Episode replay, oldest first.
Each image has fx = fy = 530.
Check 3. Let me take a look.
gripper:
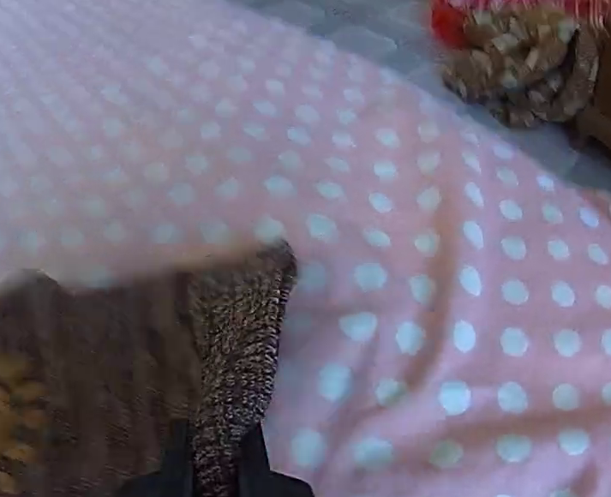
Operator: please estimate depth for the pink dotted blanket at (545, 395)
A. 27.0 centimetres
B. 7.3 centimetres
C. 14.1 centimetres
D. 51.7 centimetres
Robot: C. 14.1 centimetres
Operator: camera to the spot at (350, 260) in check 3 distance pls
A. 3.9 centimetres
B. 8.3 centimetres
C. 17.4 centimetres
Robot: C. 17.4 centimetres
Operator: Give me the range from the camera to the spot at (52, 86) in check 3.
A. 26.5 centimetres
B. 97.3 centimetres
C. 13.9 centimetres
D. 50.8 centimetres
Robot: A. 26.5 centimetres
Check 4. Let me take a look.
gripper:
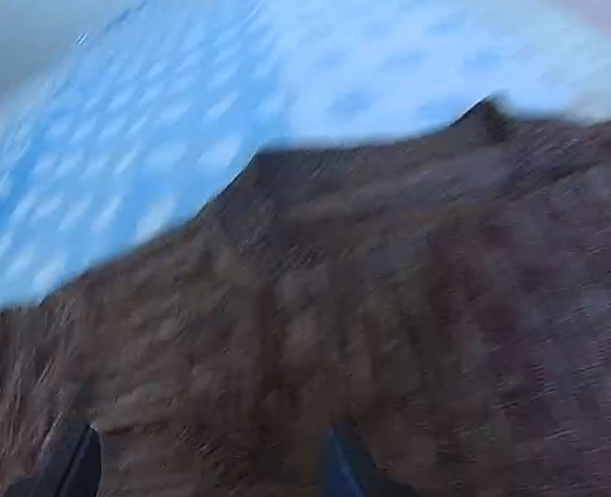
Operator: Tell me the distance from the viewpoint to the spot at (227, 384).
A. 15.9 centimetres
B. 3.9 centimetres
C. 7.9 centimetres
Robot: A. 15.9 centimetres
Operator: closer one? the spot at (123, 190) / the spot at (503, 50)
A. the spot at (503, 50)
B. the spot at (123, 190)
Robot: A. the spot at (503, 50)
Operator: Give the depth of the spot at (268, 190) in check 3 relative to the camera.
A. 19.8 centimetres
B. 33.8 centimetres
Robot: A. 19.8 centimetres
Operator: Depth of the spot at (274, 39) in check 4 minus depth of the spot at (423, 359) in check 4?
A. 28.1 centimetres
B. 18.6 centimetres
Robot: A. 28.1 centimetres
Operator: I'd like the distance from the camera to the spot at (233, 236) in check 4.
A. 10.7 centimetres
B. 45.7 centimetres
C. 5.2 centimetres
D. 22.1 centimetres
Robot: D. 22.1 centimetres
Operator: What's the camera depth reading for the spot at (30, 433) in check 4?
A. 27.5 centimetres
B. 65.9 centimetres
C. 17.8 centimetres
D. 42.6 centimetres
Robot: C. 17.8 centimetres
